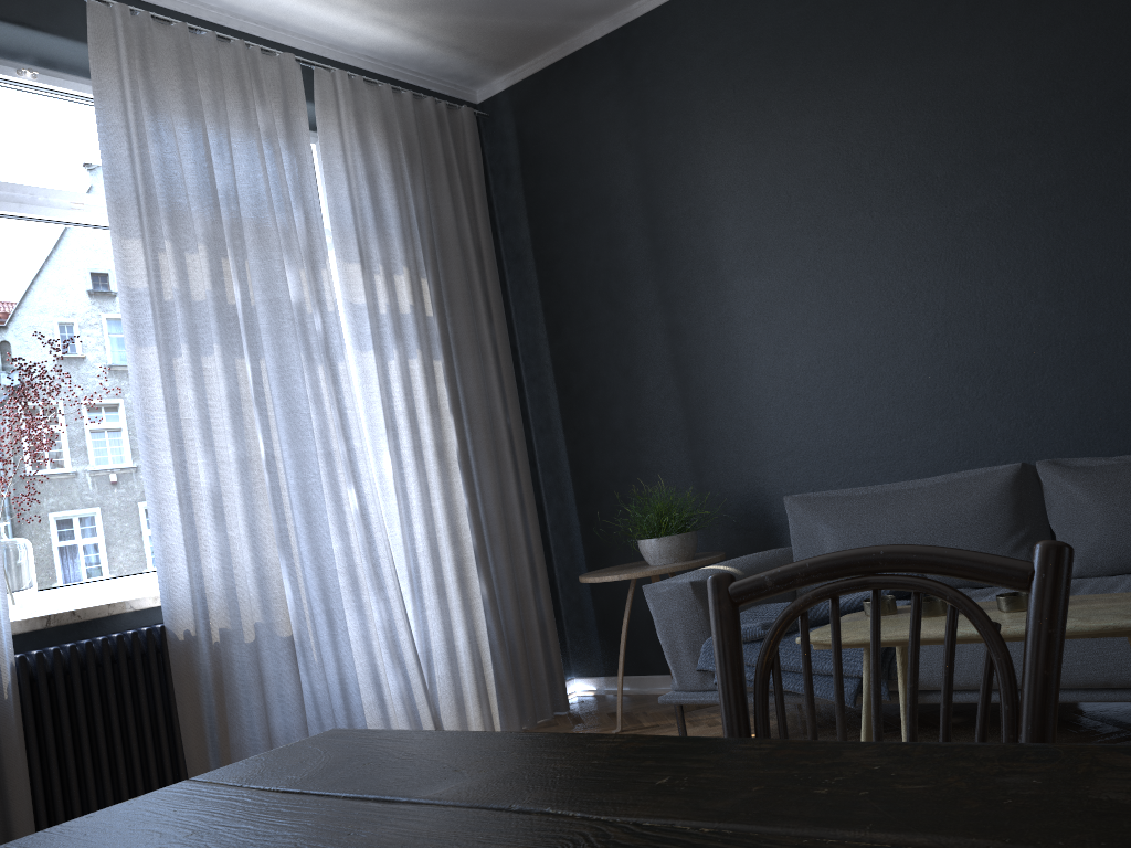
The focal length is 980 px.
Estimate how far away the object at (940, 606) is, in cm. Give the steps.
Opposite edges: (862, 605), (1028, 603)
Physical size ≈ 34.8 cm
Size in the image = √((1028 - 862)² + (605 - 603)²) = 166 px
Distance from the camera = focal length · physical size / size in the image = 980 · 34.8 / 166 = 205.4 cm
